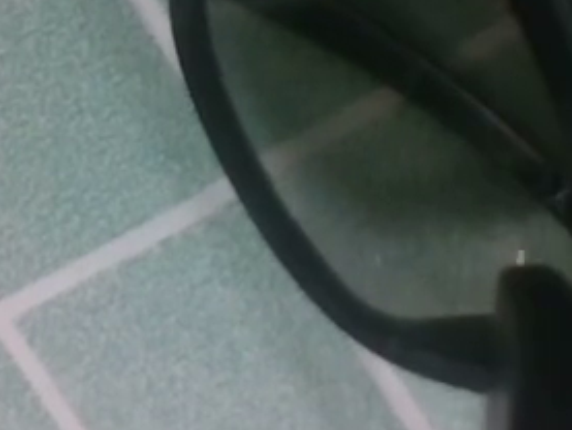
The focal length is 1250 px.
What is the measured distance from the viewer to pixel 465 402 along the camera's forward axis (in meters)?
0.162

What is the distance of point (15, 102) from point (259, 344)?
44 mm

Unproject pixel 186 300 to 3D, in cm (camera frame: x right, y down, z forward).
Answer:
(-1.3, 1.1, 16.0)

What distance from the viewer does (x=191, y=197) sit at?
0.157 m

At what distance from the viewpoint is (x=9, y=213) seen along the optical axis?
0.526ft

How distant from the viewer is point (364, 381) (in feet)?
0.534

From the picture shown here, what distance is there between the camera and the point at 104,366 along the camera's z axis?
6.59 inches

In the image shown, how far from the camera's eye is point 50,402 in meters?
0.170

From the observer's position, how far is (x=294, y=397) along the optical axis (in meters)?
0.165

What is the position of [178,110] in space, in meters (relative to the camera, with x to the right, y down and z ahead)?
(-0.013, -0.013, 0.153)

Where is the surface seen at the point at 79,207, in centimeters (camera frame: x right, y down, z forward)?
(-2.6, -0.1, 15.9)

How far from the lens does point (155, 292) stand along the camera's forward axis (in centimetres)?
16.1

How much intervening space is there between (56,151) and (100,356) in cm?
2.9

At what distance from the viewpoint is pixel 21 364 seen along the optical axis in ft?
0.553

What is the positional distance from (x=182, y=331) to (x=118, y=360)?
11 millimetres
